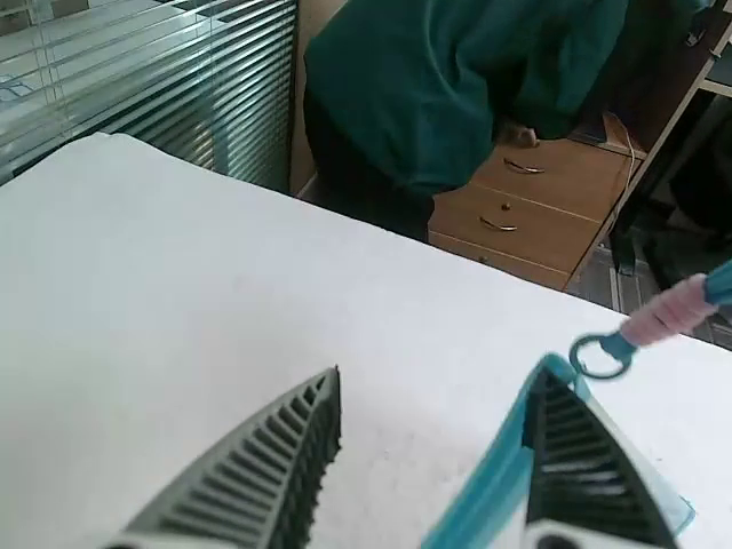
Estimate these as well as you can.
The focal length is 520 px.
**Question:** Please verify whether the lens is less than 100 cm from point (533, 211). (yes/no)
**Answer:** No.

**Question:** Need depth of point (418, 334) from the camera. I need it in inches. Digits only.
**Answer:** 20.6

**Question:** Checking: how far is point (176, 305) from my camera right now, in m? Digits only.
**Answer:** 0.493

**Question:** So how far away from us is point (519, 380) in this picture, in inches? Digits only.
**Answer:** 19.8

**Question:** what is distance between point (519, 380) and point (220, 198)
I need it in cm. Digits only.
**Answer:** 39.9

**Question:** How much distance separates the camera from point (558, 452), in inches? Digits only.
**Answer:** 3.8

